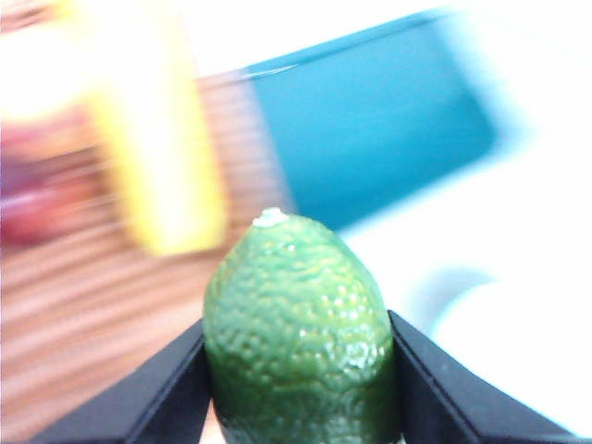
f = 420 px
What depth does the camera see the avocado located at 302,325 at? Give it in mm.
85 millimetres
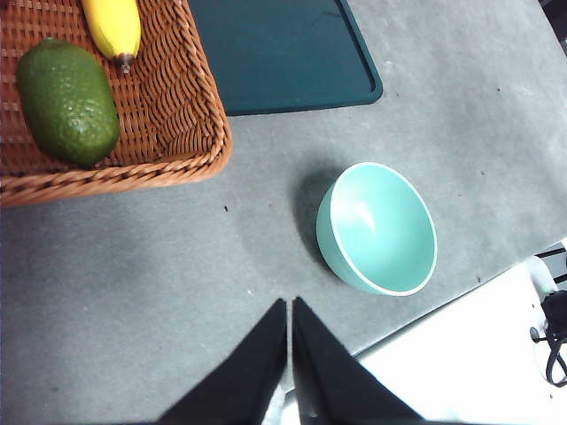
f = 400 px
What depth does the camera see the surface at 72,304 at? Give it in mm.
260 millimetres
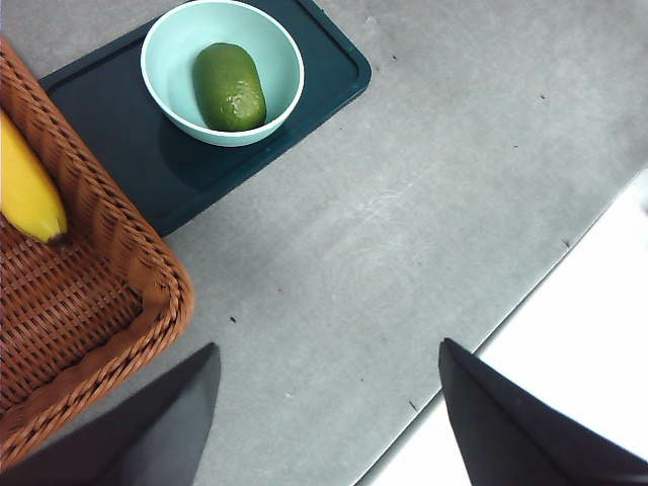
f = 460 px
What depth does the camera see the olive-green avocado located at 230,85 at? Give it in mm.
364 millimetres
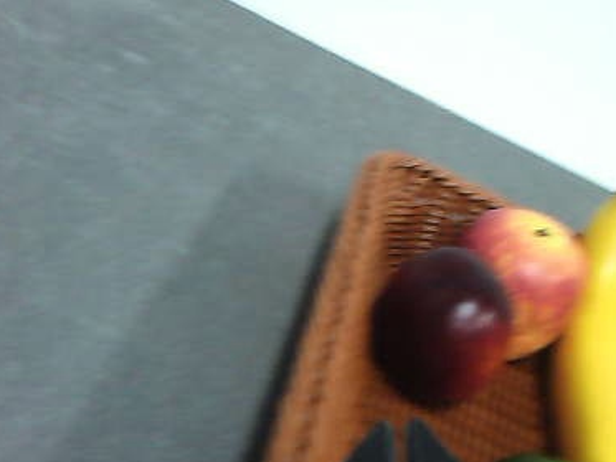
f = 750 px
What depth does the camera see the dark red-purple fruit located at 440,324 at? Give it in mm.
303 millimetres
